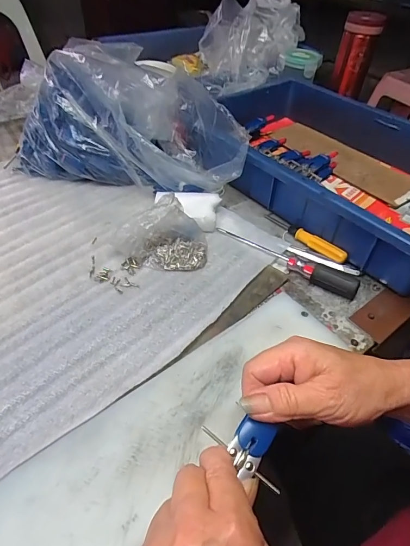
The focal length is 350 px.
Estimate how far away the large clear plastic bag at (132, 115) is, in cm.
47.9
